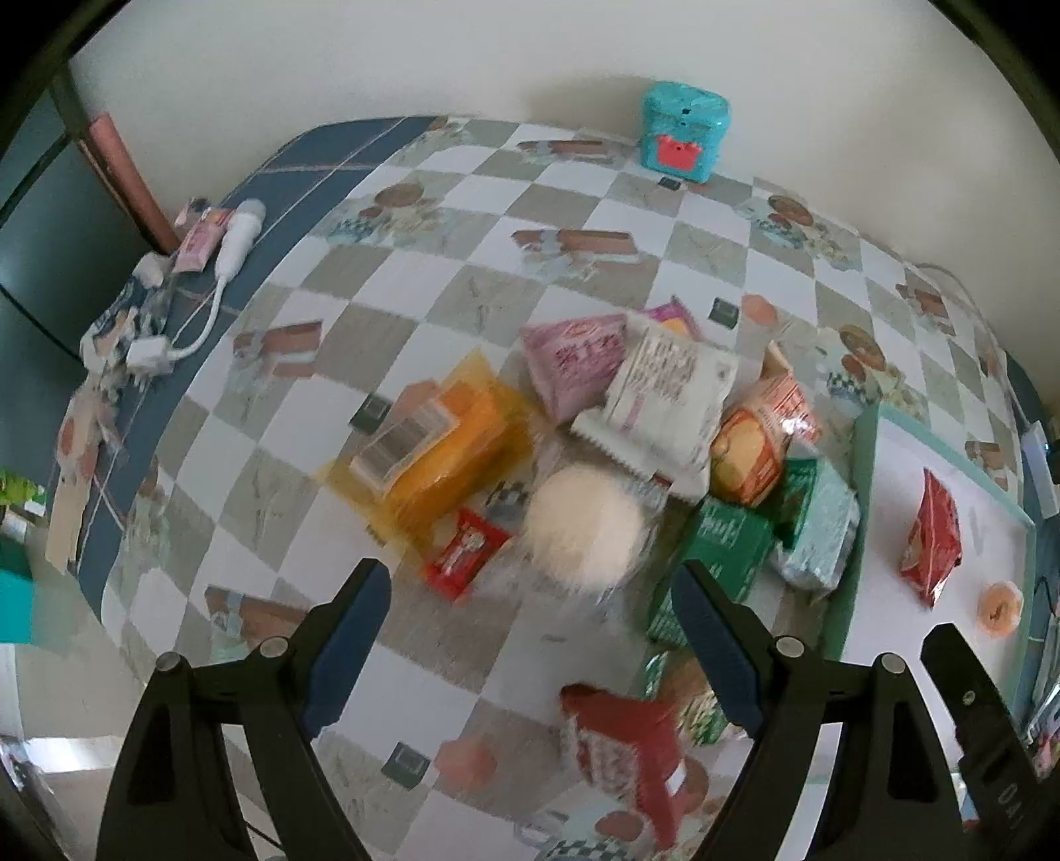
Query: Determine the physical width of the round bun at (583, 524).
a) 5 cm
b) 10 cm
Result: a)
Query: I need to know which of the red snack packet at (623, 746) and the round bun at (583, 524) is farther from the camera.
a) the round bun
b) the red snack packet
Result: a)
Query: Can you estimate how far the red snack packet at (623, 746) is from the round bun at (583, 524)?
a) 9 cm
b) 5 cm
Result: a)
